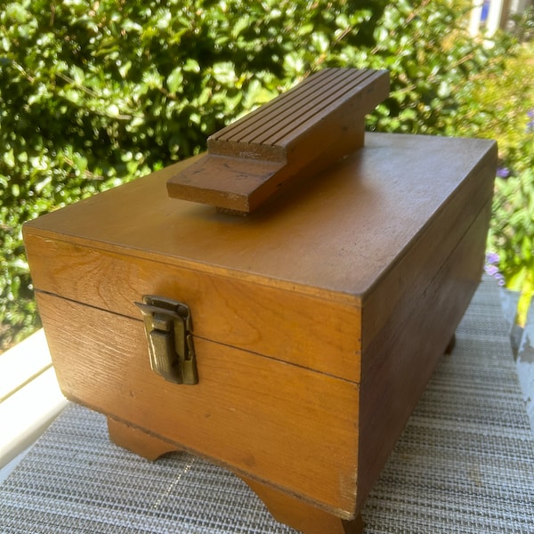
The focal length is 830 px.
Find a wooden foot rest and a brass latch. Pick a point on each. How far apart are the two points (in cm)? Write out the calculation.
Wooden foot rest: pixel (283, 140), depth ≈ 58.4 cm
Brass latch: pixel (169, 339), depth ≈ 54.0 cm
Difference in the image plane ≈ 15.6 cm
Depth difference = 58.4 − 54.0 = 4.4 cm
Straight-line distance = √(difference in the image plane² + depth difference²) = √(15.6² + 4.4²) = 16.2 cm
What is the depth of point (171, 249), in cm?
53.6
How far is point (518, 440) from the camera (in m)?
0.663
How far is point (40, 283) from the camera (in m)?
0.605
